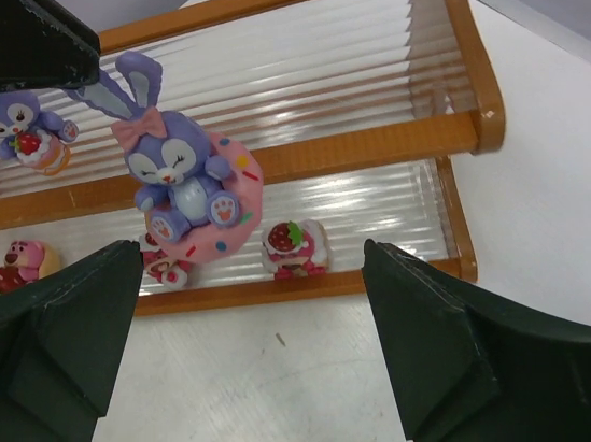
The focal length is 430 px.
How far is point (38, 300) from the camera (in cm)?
9.2
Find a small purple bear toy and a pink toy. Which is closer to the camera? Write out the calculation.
Small purple bear toy: pixel (166, 146), depth ≈ 17.3 cm
Pink toy: pixel (295, 251), depth ≈ 30.9 cm
Depths: 17.3 < 30.9
Answer: small purple bear toy
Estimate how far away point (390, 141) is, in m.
0.22
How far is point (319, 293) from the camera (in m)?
0.33
